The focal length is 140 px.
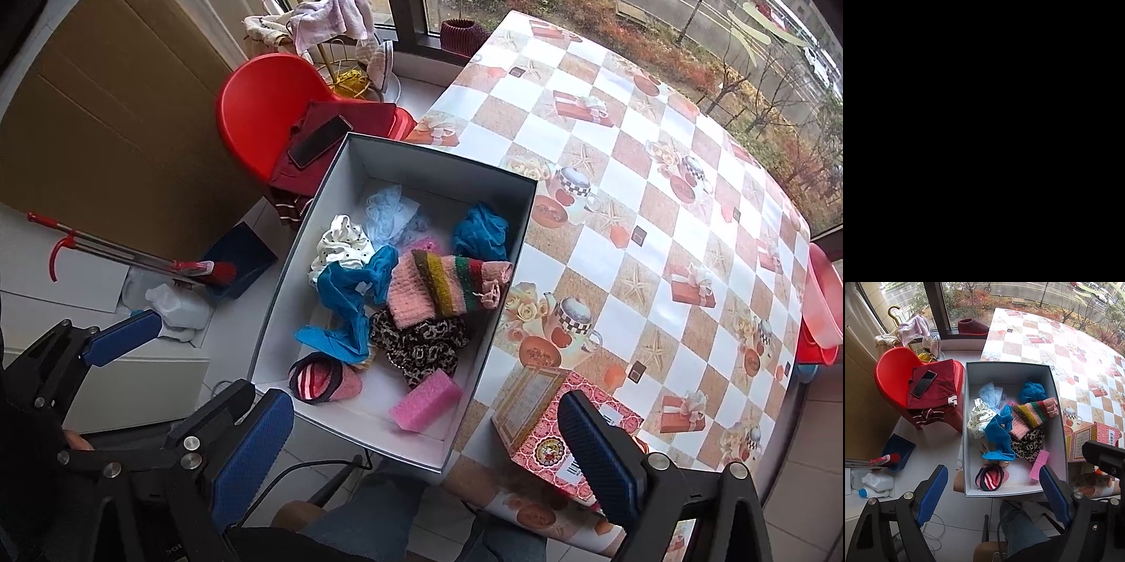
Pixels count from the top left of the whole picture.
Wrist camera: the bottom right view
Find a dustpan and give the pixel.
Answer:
(898,450)

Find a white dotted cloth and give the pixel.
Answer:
(978, 418)

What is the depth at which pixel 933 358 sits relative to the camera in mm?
969

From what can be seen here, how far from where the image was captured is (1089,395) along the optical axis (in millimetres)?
385

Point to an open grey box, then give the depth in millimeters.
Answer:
(964, 434), 262 millimeters

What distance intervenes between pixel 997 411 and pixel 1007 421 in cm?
7.9

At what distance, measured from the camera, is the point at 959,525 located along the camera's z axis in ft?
2.429

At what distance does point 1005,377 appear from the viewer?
35.8 cm

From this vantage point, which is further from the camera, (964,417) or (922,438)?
(922,438)

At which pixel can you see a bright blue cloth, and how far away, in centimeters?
(997,434), 25.1 centimeters

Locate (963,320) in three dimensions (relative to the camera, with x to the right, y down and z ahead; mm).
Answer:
(-170, -756, 832)

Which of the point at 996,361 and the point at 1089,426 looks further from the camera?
the point at 996,361

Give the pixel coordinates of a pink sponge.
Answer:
[1038, 463]

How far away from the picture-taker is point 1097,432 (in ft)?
0.663

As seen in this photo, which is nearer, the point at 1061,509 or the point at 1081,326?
the point at 1061,509

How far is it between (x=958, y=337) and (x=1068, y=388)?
0.952 metres

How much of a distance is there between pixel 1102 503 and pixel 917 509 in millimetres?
118

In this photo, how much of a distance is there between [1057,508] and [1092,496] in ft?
1.306

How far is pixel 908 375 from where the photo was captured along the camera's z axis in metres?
0.657

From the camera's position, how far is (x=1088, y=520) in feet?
0.148

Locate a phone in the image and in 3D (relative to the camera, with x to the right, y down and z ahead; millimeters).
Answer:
(923, 383), at (-324, -204, 671)

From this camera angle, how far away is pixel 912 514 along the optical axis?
2.39 inches

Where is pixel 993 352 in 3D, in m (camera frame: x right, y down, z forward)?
(0.027, -0.232, 0.426)
